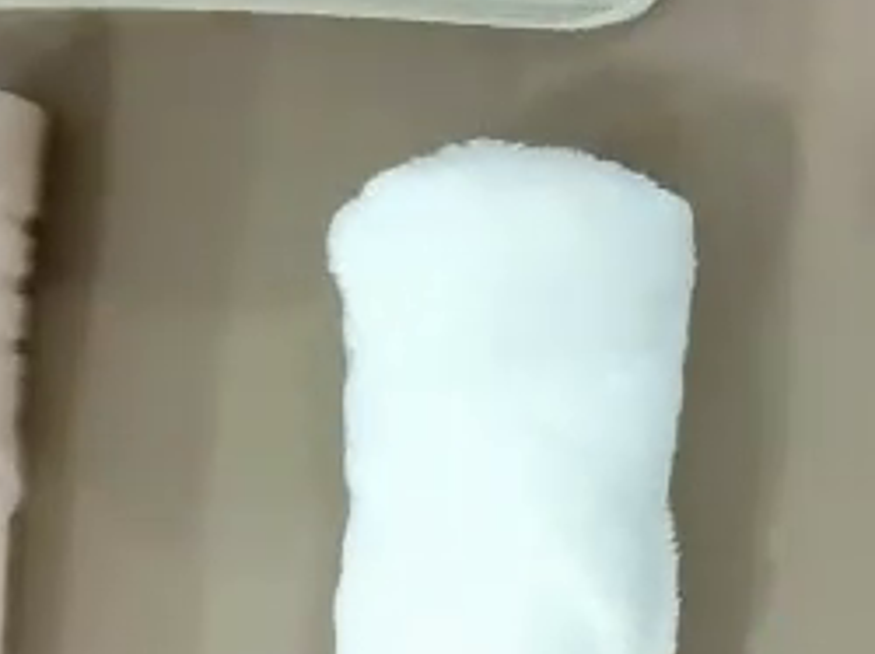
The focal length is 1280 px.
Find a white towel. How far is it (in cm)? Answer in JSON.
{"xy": [502, 603], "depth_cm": 26.1}
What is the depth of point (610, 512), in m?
0.261
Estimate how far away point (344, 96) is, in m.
0.346
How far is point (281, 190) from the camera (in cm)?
35.5
